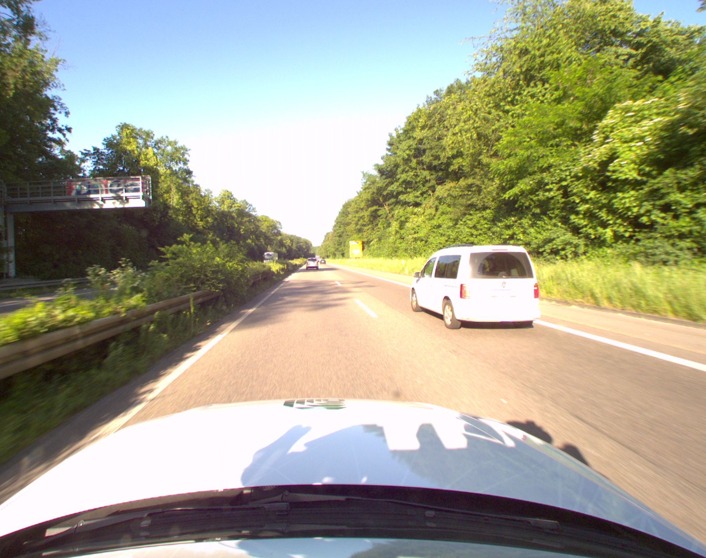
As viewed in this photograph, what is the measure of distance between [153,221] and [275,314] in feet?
128

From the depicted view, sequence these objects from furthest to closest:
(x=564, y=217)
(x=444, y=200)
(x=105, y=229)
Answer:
(x=444, y=200) → (x=105, y=229) → (x=564, y=217)

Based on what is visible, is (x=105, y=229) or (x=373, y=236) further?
(x=373, y=236)

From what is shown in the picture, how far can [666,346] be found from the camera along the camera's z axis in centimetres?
706

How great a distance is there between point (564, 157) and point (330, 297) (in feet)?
40.9

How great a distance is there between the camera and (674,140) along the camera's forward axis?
12.7 metres

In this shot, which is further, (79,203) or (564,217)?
(79,203)

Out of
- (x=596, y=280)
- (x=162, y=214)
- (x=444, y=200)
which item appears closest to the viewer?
(x=596, y=280)

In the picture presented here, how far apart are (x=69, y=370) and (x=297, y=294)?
11868 millimetres

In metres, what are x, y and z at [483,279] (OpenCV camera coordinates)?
(2.29, -0.01, 7.07)

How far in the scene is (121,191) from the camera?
73.0ft

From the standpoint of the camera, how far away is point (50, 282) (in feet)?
71.7

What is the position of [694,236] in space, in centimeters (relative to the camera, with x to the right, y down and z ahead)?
(1044, -134, 1293)

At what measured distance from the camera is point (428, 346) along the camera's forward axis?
6.82 meters

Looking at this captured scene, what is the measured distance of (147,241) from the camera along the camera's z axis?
39.7 m

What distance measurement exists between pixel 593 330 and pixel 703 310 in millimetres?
2859

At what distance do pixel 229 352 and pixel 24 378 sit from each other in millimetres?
2952

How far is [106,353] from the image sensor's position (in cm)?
504

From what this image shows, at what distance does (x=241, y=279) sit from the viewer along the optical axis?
42.0ft

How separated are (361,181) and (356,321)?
217 ft

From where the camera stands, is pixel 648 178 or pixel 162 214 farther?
pixel 162 214

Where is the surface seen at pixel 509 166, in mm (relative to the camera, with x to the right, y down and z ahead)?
(7577, -5506, 19233)

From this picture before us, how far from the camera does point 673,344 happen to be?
23.5 ft
